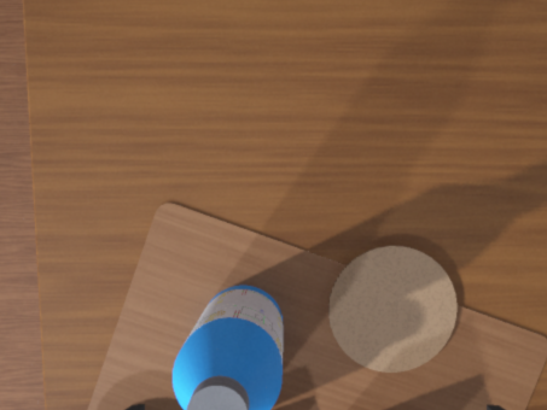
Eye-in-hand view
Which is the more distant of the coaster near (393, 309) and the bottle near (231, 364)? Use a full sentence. Between the coaster near (393, 309) and the bottle near (231, 364), the greater distance from the camera belongs to the coaster.
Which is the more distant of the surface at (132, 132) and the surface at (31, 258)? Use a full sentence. Between the surface at (132, 132) and the surface at (31, 258), the greater distance from the camera belongs to the surface at (31, 258).
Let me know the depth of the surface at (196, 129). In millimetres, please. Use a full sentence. The camera is separated from the surface at (196, 129) by 415 mm.
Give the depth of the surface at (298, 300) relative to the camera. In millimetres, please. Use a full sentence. Along the camera's viewing axis, the surface at (298, 300) is 418 mm out.
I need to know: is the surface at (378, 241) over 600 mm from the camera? no
